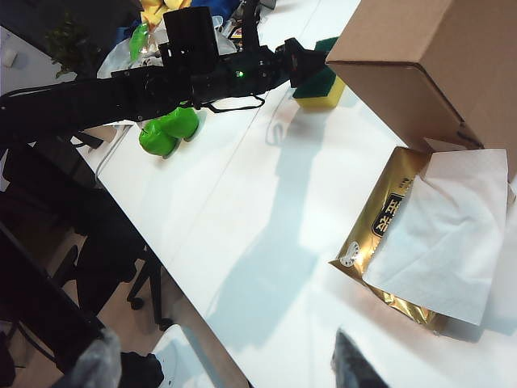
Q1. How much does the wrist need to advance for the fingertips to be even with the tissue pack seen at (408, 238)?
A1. Something like 17.8 cm.

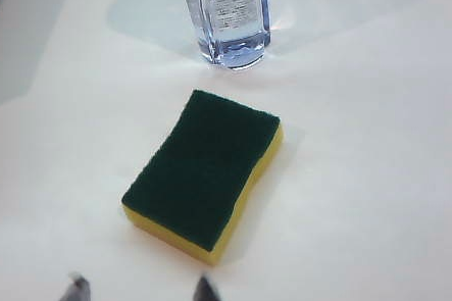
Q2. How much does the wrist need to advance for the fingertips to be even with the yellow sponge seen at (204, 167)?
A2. Something like 17.7 cm.

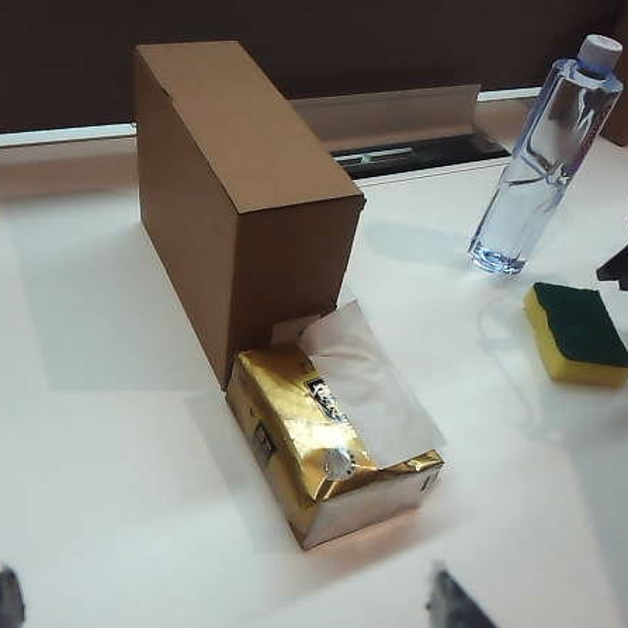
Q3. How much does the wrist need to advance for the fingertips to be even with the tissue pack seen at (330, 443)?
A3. Something like 26.4 cm.

